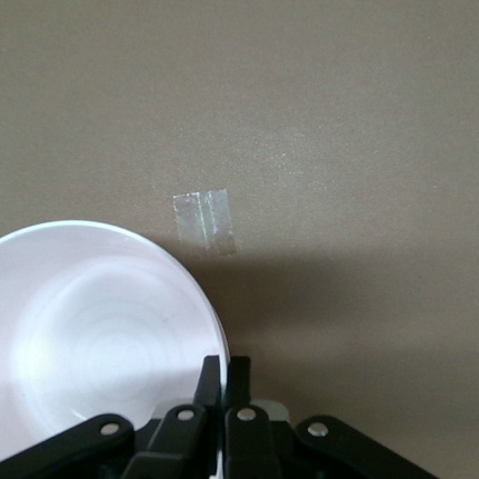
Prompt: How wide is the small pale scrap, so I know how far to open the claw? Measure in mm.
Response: 23 millimeters.

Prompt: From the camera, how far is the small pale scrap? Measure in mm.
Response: 189 millimeters.

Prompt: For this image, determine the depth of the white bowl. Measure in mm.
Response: 191 millimeters.

